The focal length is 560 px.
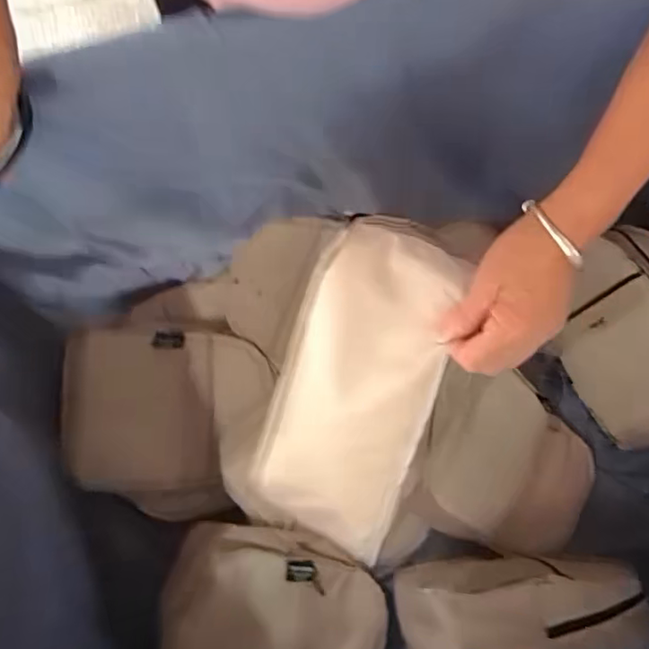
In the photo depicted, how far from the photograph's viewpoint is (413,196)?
96.1cm

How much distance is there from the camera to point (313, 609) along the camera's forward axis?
37.92 inches

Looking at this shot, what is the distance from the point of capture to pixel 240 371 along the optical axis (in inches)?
39.98

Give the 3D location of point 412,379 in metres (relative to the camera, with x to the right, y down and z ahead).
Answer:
(0.068, 0.042, 0.433)

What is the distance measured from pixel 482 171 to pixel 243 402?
1.850 feet

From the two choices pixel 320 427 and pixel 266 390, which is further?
pixel 266 390

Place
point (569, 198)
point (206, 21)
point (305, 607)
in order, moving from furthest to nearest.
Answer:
point (305, 607)
point (206, 21)
point (569, 198)

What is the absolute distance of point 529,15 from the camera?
0.739 m

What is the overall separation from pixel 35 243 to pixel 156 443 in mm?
395

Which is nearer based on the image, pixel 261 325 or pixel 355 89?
pixel 355 89

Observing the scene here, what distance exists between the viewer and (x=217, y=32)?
0.622 metres

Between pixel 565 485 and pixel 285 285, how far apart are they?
637 millimetres

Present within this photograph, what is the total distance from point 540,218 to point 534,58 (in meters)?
0.508

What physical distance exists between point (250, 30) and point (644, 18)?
1.548 feet

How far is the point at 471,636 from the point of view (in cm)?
82.9

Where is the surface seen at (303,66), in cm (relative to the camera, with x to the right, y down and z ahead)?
(-2.4, -29.9, 65.0)

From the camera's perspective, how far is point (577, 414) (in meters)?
1.092

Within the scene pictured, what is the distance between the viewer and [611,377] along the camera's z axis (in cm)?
101.9

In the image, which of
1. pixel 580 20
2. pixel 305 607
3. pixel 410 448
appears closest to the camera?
pixel 410 448

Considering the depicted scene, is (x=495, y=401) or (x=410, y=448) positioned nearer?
(x=410, y=448)

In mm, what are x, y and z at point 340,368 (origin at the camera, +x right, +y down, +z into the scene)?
(13, 35, 451)

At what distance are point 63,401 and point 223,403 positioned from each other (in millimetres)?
273

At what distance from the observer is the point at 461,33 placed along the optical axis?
79.0 centimetres
